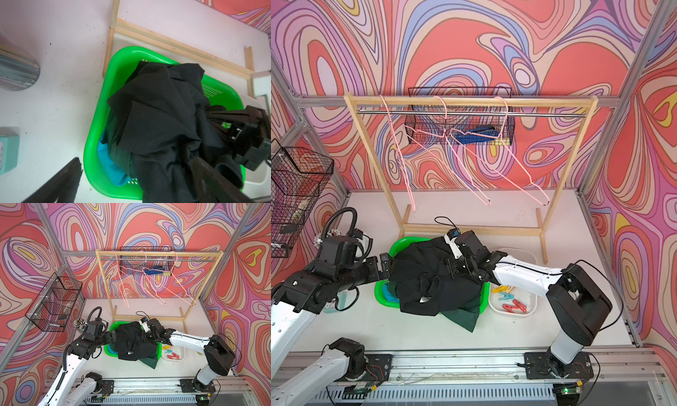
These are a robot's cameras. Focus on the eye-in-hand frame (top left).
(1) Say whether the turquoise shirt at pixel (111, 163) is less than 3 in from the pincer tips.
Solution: No
